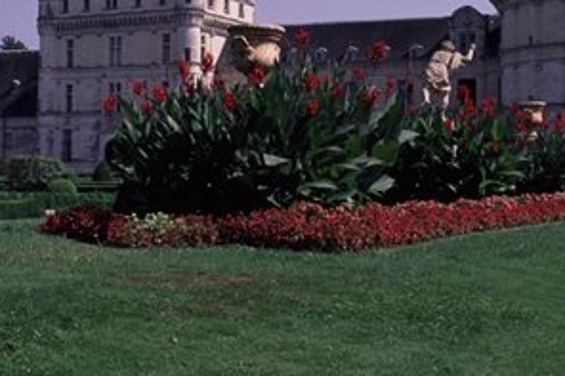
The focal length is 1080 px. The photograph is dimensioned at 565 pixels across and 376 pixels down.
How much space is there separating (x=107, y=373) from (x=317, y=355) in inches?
69.0

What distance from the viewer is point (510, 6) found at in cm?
6399

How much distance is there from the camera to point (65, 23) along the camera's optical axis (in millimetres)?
78086

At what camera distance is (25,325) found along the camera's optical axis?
28.9ft

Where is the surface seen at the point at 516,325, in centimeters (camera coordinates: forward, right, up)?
(1028, 217, -127)

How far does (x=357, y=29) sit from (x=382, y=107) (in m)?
54.5

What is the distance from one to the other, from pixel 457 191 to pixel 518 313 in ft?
36.3

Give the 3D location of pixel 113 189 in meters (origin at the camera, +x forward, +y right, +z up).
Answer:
(39.96, -6.27, -0.07)

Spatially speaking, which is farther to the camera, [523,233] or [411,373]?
[523,233]

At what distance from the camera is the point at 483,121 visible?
22.4 metres

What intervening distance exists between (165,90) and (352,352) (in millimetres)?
9209

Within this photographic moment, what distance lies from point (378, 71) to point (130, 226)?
194 feet

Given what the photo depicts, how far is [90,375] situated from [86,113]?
7142 cm

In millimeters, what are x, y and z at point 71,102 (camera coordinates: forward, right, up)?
(78353, -15421, 6274)

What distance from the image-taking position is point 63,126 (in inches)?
3099

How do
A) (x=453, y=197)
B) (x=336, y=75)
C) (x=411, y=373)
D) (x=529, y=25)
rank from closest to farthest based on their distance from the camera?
(x=411, y=373) → (x=336, y=75) → (x=453, y=197) → (x=529, y=25)

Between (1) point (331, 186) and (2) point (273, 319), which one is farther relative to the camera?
(1) point (331, 186)

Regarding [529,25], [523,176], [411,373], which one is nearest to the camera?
[411,373]

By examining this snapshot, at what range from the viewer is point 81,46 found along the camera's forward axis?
256 ft

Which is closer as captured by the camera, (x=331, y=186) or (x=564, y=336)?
(x=564, y=336)

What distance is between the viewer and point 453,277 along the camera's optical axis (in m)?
12.5

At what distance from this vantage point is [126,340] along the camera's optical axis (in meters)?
8.63

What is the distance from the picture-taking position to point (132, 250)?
13537mm
